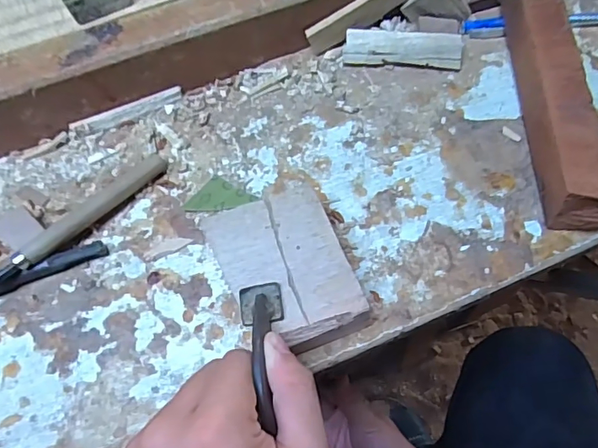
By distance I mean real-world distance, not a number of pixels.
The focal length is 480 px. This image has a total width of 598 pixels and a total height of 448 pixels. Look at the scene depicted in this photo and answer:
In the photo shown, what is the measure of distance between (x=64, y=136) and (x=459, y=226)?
0.283 m

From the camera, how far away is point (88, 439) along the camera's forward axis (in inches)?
10.97

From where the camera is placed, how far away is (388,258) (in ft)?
1.010

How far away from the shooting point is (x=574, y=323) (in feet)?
3.284

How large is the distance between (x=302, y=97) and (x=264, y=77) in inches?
1.33

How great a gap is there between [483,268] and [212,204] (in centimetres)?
18.5

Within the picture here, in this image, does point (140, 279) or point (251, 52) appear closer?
point (140, 279)

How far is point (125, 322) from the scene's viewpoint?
1.019 feet

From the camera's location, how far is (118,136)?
381 mm

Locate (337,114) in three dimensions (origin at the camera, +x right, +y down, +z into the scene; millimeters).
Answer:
(31, -78, 367)

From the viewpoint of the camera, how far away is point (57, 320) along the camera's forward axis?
12.50 inches

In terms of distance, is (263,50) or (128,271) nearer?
(128,271)

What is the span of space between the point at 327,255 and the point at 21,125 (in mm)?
233

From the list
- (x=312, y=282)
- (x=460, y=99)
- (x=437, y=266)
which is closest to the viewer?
(x=312, y=282)

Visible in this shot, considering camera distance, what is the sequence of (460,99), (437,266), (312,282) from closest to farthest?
1. (312,282)
2. (437,266)
3. (460,99)

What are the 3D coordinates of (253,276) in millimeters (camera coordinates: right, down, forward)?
(-24, 31, 277)

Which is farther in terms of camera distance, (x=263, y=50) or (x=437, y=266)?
(x=263, y=50)

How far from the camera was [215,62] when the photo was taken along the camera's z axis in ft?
1.256

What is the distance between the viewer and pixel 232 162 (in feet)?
1.179

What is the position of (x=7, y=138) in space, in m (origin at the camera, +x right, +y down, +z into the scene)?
(-0.192, -0.054, 0.374)

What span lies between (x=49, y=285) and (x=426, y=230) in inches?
9.56

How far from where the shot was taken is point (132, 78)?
36.5 centimetres

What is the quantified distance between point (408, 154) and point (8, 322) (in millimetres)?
278
